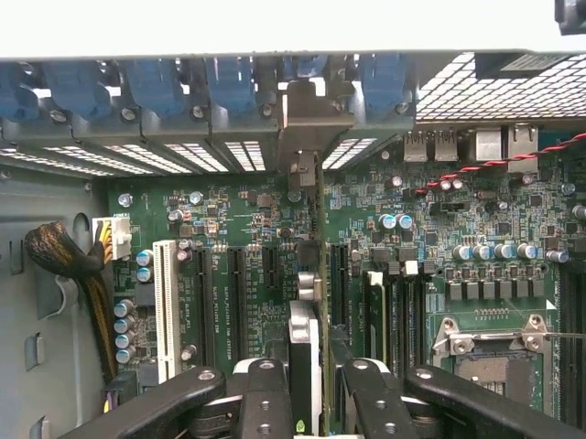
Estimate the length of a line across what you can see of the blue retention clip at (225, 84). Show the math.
True size ~ 1.2 cm
Edges: (208, 87), (251, 82)
Apparent size = sqrt((251 - 208)**2 + (87 - 82)**2) = 43 px
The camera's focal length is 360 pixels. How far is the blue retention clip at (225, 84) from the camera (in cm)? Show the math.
Distance = focal length * true size / apparent size = 360 * 1.2 / 43 = 10.0 cm
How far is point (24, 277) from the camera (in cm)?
15.2
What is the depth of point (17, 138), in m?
0.11
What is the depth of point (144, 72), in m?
0.09
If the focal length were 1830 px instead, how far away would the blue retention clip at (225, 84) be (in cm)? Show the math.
Distance = focal length * true size / apparent size = 1830 * 1.2 / 43 = 51.1 cm
